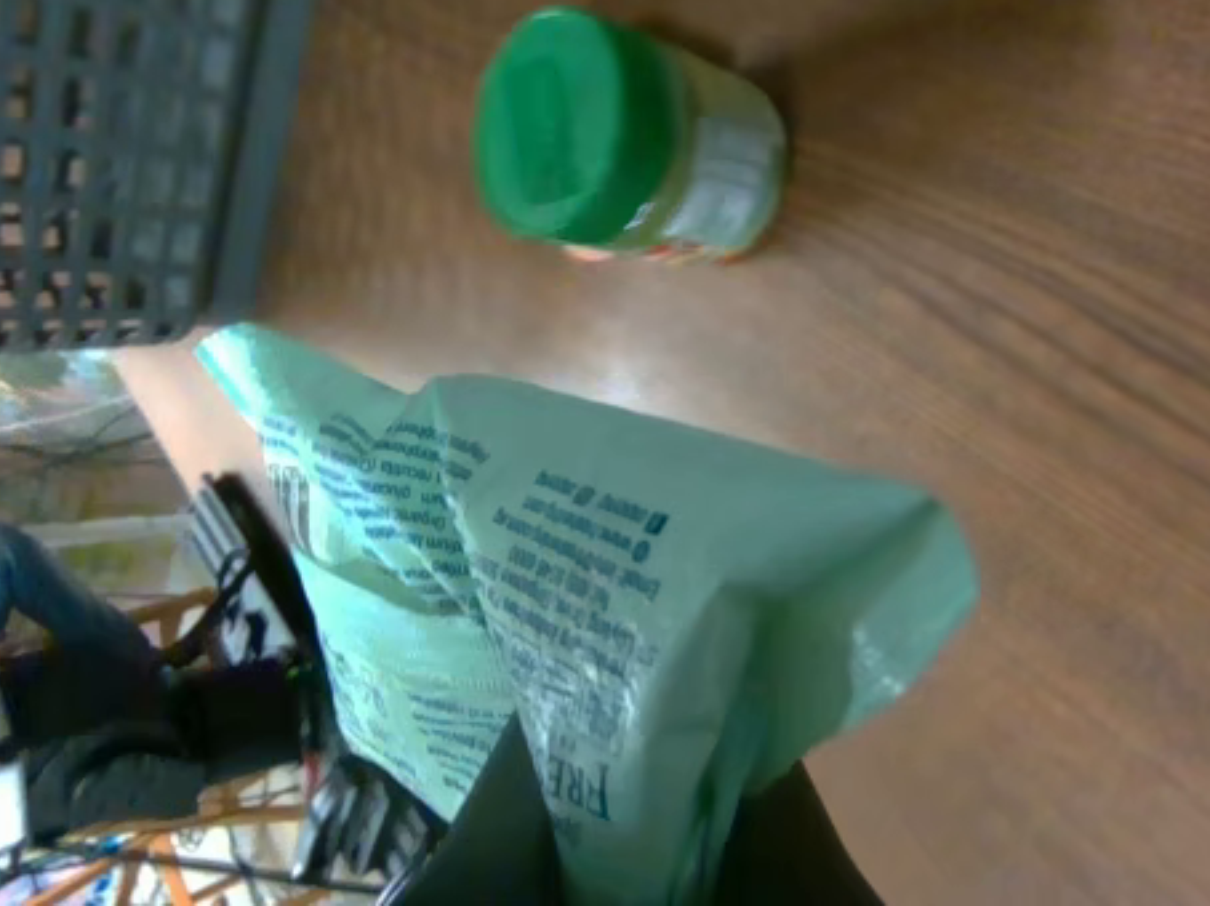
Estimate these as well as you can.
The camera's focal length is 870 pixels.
Not the length, the width: how wide is the jar?
2.4 in
Next: overall length of the jar.
4.0 in
Measure the straight-line distance from the green cap at pixel [577, 94] to the jar at pixel [630, 142].
0.9 in
How far into the scene is the grey perforated basket, counting from the camera?
17.6 in
